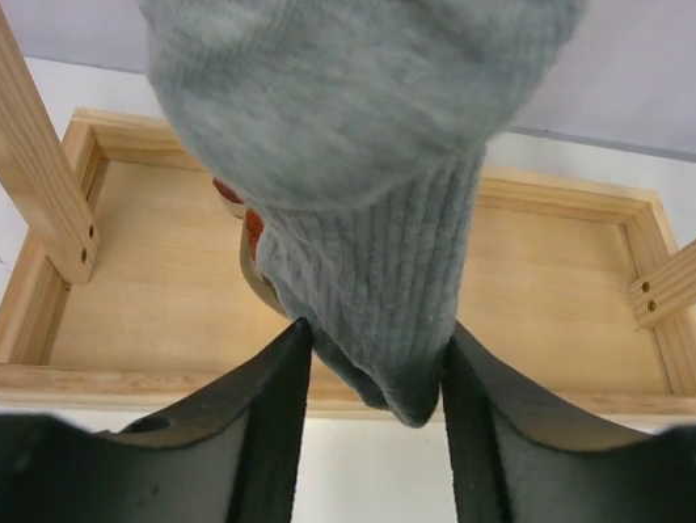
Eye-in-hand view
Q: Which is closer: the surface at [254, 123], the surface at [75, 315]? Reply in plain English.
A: Out of the surface at [254, 123] and the surface at [75, 315], closest to the camera is the surface at [254, 123].
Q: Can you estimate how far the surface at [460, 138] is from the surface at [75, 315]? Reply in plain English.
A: The direct distance between the surface at [75, 315] and the surface at [460, 138] works out to 38.9 centimetres.
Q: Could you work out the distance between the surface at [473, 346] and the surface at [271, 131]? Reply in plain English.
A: The real-world distance between the surface at [473, 346] and the surface at [271, 131] is approximately 6.4 centimetres.
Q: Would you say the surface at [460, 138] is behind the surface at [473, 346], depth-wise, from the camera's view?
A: nope
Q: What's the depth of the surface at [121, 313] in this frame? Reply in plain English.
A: The surface at [121, 313] appears at a camera distance of 41.0 centimetres.
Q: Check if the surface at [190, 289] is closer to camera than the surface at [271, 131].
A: nope
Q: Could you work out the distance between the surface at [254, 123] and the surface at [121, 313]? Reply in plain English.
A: The real-world distance between the surface at [254, 123] and the surface at [121, 313] is approximately 35.4 centimetres.
